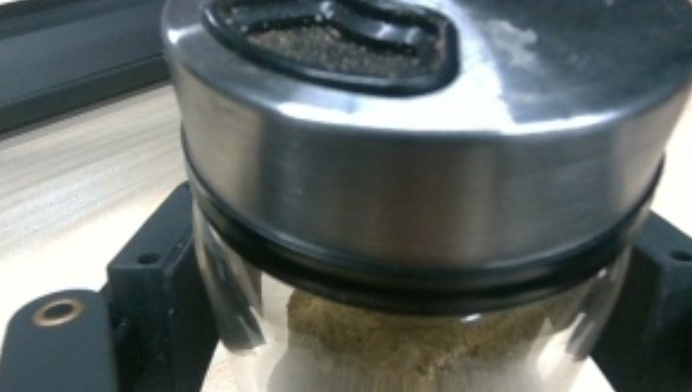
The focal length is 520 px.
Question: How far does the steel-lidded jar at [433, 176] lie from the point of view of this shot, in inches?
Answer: The steel-lidded jar at [433, 176] appears at a camera distance of 1.9 in.

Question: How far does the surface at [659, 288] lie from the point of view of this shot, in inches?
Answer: The surface at [659, 288] appears at a camera distance of 2.9 in.

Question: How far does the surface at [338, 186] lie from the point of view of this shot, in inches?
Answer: The surface at [338, 186] appears at a camera distance of 2.0 in.

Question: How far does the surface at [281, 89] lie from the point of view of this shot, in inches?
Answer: The surface at [281, 89] appears at a camera distance of 2.0 in.

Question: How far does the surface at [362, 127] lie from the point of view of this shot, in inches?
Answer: The surface at [362, 127] appears at a camera distance of 1.8 in.

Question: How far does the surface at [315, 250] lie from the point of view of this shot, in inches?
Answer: The surface at [315, 250] appears at a camera distance of 2.2 in.

